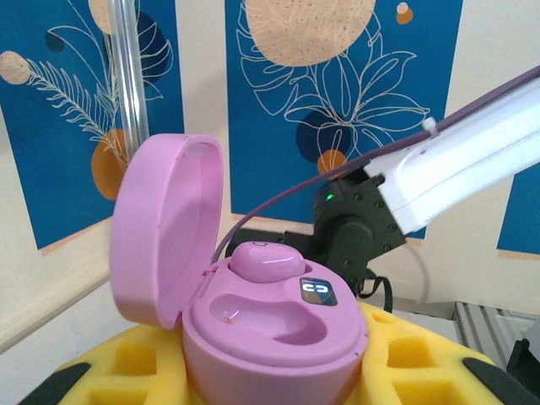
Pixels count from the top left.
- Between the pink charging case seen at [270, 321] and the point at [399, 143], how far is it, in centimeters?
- They're about 24.4 centimeters apart.
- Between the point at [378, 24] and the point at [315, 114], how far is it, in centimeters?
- They're about 18.5 centimeters apart.
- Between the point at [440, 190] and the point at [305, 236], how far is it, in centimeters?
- They're about 11.9 centimeters apart.
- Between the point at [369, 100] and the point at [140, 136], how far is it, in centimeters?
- They're about 51.5 centimeters apart.
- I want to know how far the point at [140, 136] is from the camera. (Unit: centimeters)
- Roughly 77.3 centimeters.
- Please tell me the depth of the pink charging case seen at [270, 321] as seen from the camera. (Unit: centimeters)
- It's 7.1 centimeters away.
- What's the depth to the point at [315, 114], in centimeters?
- I'd say 64.6 centimeters.
